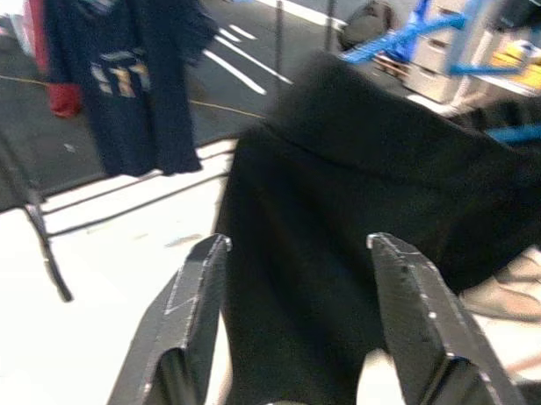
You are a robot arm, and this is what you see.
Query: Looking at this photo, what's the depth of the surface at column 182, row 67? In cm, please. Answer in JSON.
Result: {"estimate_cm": 86}
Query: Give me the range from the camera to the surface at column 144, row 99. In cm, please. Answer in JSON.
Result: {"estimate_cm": 91}
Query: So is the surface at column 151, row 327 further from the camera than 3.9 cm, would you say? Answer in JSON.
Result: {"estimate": true}
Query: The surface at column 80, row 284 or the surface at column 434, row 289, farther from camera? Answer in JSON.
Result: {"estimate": "surface at column 80, row 284"}
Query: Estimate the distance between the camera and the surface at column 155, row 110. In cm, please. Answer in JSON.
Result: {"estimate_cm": 90}
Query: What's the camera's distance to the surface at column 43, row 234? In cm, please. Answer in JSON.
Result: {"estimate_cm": 100}
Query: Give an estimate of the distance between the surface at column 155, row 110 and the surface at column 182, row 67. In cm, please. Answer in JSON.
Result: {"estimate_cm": 13}
